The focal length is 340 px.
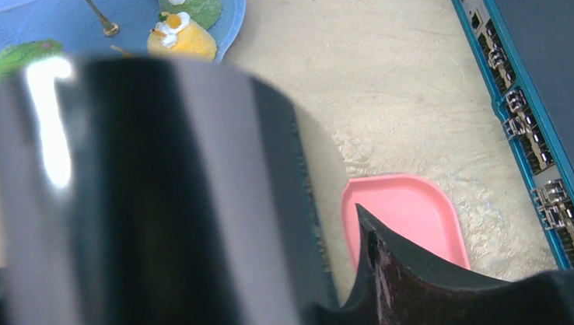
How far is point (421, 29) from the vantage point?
30.3cm

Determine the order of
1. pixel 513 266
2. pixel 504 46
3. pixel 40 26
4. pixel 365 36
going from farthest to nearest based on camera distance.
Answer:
1. pixel 40 26
2. pixel 365 36
3. pixel 504 46
4. pixel 513 266

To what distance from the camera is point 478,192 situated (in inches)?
9.48

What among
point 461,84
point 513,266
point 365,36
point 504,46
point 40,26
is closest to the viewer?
point 513,266

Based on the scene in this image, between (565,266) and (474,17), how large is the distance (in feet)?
0.667

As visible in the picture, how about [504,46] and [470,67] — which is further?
[470,67]

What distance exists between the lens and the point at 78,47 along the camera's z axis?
321mm

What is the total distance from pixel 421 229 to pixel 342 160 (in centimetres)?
7.4

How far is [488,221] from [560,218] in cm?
4.1

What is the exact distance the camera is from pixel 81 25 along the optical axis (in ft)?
1.088

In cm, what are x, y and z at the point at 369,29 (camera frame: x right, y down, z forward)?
(7.4, -11.9, 30.7)

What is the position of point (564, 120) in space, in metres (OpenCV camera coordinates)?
(0.180, -0.027, 0.213)

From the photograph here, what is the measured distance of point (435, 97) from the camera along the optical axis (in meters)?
0.274

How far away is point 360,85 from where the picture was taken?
0.285 m

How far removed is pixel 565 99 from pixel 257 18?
0.255 meters

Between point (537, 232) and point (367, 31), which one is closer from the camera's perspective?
point (537, 232)

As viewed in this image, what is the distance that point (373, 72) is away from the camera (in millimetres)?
289

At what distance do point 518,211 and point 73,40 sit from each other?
0.406 m

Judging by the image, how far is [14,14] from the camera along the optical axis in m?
0.334

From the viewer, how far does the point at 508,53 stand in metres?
0.239

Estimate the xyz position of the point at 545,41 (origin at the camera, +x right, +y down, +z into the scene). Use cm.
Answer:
(18.6, -8.7, 23.9)

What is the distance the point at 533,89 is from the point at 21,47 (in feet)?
1.268

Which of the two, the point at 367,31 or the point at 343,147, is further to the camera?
the point at 367,31
